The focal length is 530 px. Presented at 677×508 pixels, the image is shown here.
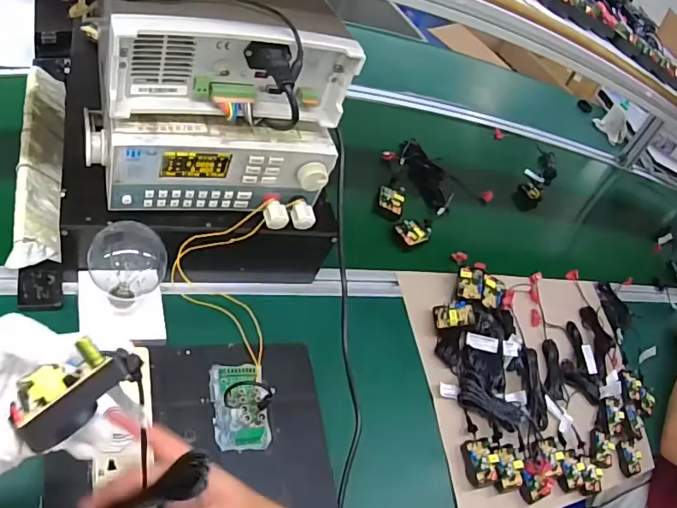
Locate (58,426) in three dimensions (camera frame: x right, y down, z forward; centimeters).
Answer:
(-11.4, 7.2, 18.8)

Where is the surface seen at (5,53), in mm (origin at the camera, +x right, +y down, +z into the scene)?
(-523, -363, 713)

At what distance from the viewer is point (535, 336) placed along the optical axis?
786 mm

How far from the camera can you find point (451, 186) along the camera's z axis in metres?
0.94

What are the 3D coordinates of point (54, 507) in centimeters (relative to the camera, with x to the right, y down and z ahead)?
(-23.4, 22.2, 36.8)

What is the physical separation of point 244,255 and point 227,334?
0.387 ft

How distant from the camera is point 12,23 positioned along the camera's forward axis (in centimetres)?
75.9

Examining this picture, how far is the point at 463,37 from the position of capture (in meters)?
1.86

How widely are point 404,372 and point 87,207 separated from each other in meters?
0.41

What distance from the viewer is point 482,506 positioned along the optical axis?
0.58 m

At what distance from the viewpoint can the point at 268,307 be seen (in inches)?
23.27

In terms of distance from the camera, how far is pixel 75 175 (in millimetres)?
472

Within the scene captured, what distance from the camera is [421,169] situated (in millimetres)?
936

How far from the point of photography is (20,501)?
0.35 m
